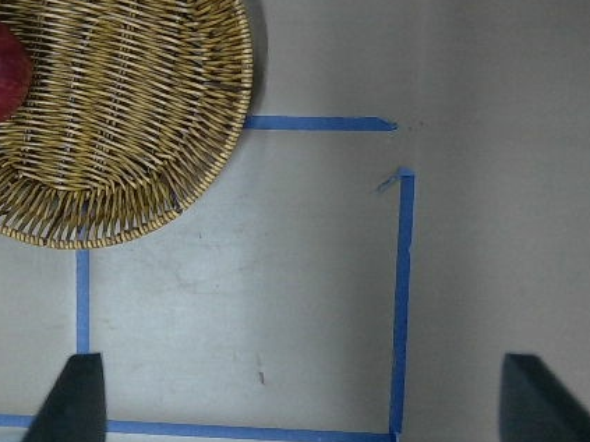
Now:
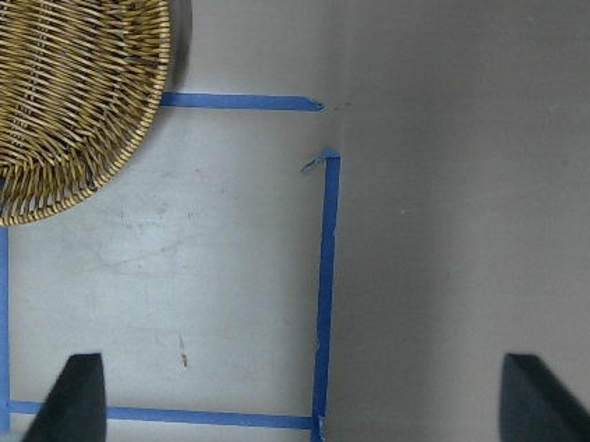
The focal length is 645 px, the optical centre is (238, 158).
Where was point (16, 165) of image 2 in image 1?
[98, 188]
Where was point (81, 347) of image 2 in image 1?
[158, 364]
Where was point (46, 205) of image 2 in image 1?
[132, 227]
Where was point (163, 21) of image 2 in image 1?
[246, 47]
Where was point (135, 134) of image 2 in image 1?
[219, 157]
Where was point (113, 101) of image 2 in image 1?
[193, 125]
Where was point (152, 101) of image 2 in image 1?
[236, 124]
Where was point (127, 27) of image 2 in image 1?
[206, 53]
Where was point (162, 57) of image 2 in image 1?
[245, 82]
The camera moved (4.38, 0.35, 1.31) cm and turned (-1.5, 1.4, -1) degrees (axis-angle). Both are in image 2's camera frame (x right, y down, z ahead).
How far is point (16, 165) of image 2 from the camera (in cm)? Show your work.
Match in image 1: (98, 188)
Lens distortion: small
With the camera's turn undone = (98, 188) rotated by (1.5, -1.4, 1) degrees = (81, 169)
Disparity in x = 81 - 16 = 65 px
Pixels from centre = 81 - 238 = -157 px
Depth = (focal length * move right - pixels from centre * move ahead) / disparity = (645 * 4.38 - (-157) * 1.31) / 65 = (2825.1 - (-205.67)) / 65 = 3030.77 / 65 = 46.6 cm
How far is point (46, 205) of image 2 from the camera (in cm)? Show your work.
Match in image 1: (132, 227)
Lens distortion: small
With the camera's turn undone = (132, 227) rotated by (1.5, -1.4, 1) degrees = (115, 208)
Disparity in x = 115 - 46 = 69 px
Pixels from centre = 115 - 238 = -123 px
Depth = (focal length * move right - pixels from centre * move ahead) / disparity = (645 * 4.38 - (-123) * 1.31) / 69 = (2825.1 - (-161.13)) / 69 = 2986.23 / 69 = 43.3 cm
